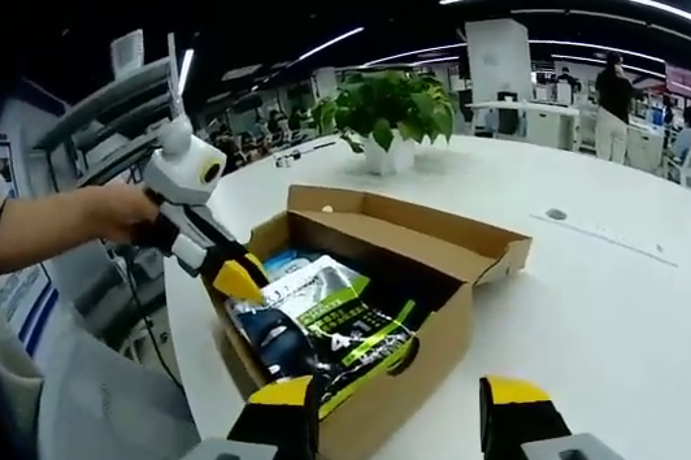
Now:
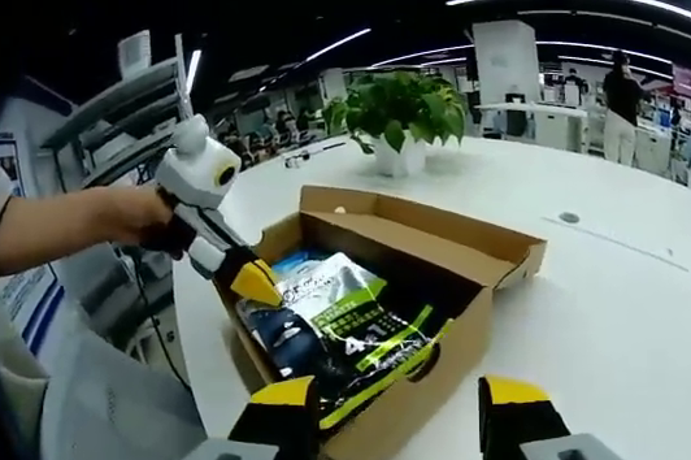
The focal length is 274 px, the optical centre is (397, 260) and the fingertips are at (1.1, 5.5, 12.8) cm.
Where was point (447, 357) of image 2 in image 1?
[427, 352]
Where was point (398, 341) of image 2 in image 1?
[382, 336]
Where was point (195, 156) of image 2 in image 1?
[180, 156]
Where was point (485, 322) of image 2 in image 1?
[465, 319]
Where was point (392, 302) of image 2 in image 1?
[376, 299]
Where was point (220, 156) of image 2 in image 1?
[205, 155]
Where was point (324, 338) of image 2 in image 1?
[310, 335]
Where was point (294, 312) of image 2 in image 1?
[280, 311]
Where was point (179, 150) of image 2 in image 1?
[165, 150]
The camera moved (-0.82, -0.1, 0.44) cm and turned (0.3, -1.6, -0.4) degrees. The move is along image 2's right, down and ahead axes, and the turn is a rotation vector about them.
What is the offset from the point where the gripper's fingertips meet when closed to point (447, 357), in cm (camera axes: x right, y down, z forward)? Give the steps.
Match in image 1: (427, 352)
Lens distortion: too large to triangulate
Depth ~ 16.9 cm
Right of the camera ~ 3.3 cm
Down from the camera ~ 6.4 cm
From the fingertips = (right, down, depth) - fingertips = (3.3, 6.4, 16.9) - (1.1, 5.5, 12.8) = (2.2, 0.9, 4.1) cm
Is that point where the fingertips would close? no
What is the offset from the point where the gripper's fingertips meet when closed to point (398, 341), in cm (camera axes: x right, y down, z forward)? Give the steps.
Match in image 1: (382, 336)
Lens distortion: small
Without the rotation = (382, 336) rotated by (-0.3, 1.6, 0.4) degrees = (389, 337)
Disparity in x = 389 - 398 = -9 px, too small to triangulate
Depth ~ 18.7 cm
Right of the camera ~ 0.0 cm
Down from the camera ~ 5.7 cm
From the fingertips = (right, down, depth) - fingertips = (0.0, 5.7, 18.7) - (1.1, 5.5, 12.8) = (-1.1, 0.2, 5.9) cm
Is that point where the fingertips would close? no
